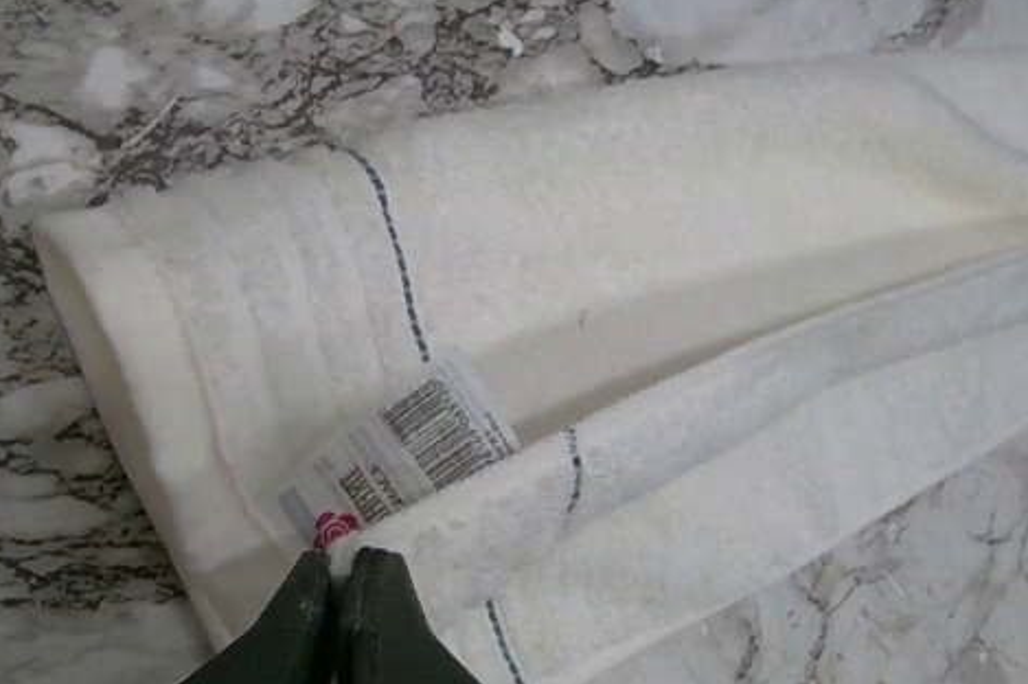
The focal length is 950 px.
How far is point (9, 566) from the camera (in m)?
0.190
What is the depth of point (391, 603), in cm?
11.8
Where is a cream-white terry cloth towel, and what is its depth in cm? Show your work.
Pixel: (781, 277)
Edge pixels: (657, 80), (779, 578)
Span in pixels = sqrt((779 - 657)^2 + (578 - 80)^2) = 513 px
Physical span ≈ 15.6 cm
Distance = focal length * physical span / span in pixels = 950 * 15.6 / 513 = 28.9 cm
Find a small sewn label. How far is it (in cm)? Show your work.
Pixel: (439, 432)
Edge pixels: (289, 525), (489, 399)
Span in pixels = sqrt((489 - 289)^2 + (525 - 399)^2) = 236 px
Physical span ≈ 5.2 cm
Distance = focal length * physical span / span in pixels = 950 * 5.2 / 236 = 20.9 cm
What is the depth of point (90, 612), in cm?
19.7
